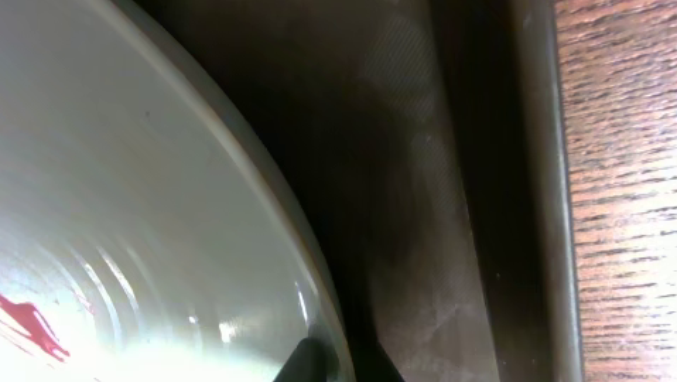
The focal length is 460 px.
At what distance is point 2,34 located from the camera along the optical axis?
0.085m

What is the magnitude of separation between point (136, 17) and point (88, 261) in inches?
2.20

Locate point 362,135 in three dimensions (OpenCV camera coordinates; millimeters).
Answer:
(4, -9, 76)

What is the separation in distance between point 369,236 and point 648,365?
2.25 inches

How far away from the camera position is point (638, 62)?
0.210 feet

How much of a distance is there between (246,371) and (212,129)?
56 millimetres

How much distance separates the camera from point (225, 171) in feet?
0.277

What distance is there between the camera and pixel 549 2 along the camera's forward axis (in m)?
0.063

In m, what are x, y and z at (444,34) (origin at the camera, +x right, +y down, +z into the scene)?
(0.015, -0.023, 0.067)

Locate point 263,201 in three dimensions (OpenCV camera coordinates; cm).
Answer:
(-1.4, 0.2, 8.5)

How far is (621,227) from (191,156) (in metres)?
0.075

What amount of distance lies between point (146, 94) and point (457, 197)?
0.058 meters

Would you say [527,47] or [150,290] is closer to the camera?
[527,47]

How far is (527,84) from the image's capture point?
0.067 m

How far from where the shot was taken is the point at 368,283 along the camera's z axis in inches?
3.48

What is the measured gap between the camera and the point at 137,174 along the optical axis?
8.9cm

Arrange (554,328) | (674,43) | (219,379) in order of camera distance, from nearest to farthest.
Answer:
(674,43) < (554,328) < (219,379)

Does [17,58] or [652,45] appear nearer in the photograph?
[652,45]

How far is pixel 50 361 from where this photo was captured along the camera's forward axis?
0.400 feet

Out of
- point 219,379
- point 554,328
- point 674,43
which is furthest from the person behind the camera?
point 219,379

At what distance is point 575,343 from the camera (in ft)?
0.278

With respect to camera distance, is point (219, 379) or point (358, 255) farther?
point (219, 379)
